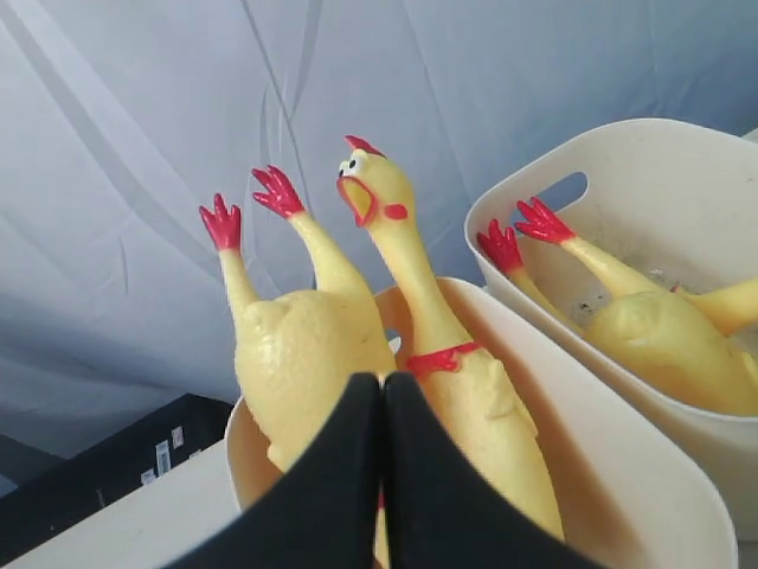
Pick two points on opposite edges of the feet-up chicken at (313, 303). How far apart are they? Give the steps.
Real size ~ 8.0 cm
Edges: (234, 334), (366, 283)
Size in the image = sqrt((366 - 234)**2 + (334 - 283)**2) = 142 px
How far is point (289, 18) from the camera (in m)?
0.50
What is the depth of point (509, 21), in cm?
56.1
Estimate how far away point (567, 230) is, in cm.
41.7
